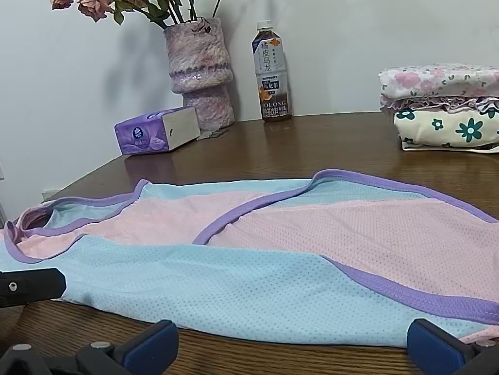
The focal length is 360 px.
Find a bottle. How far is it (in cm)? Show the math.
Location: (271, 73)
Edges: (255, 72), (287, 68)
Span in pixels = sqrt((287 - 255)^2 + (72 - 68)^2) = 32 px
Real span ≈ 6.2 cm
Depth = focal length * real span / span in pixels = 360 * 6.2 / 32 = 69.8 cm
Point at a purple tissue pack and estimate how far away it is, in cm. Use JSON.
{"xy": [157, 132], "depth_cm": 59.2}
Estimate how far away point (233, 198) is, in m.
0.351
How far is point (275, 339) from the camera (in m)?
0.184
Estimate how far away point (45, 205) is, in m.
0.409
